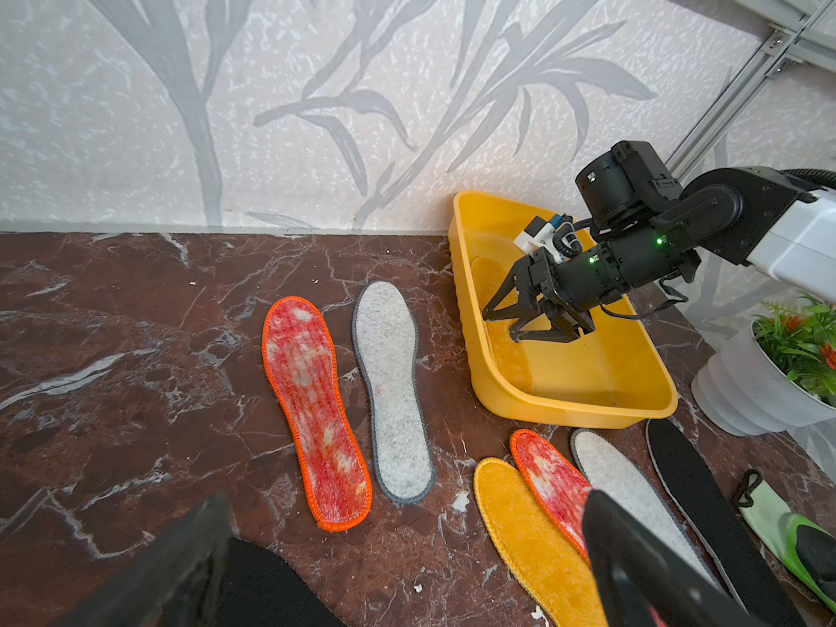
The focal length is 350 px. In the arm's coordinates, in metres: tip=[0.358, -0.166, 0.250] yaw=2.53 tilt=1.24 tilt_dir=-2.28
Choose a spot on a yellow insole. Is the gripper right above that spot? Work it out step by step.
Yellow insole: pixel (547, 565)
Spot straight below the gripper: (320, 609)
Gap right in the picture: about 0.197 m
Gap up in the picture: about 0.034 m
Picture right, in the arm's axes = (cos(yaw), sin(yaw)) = (cos(2.53), sin(2.53)) = (-0.819, 0.574)
Picture up, in the arm's axes = (-sin(yaw), cos(yaw)) = (-0.574, -0.819)
Move = gap right * picture right + gap up * picture up = 0.197 * (-0.819, 0.574) + 0.034 * (-0.574, -0.819) = (-0.181, 0.085) m
New position = tip + move = (0.358, -0.166) + (-0.181, 0.085) = (0.177, -0.081) m
Distance to move = sqrt((-0.181)^2 + 0.085^2) = 0.200 m
Lined up (within 0.02 m)? 0.200 >= 0.02, so no
